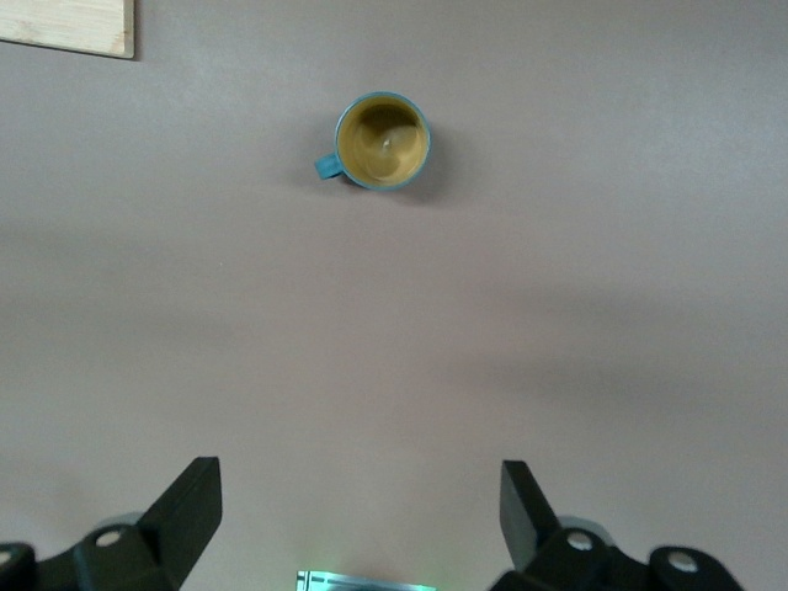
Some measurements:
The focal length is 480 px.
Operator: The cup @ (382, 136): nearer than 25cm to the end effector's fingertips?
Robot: no
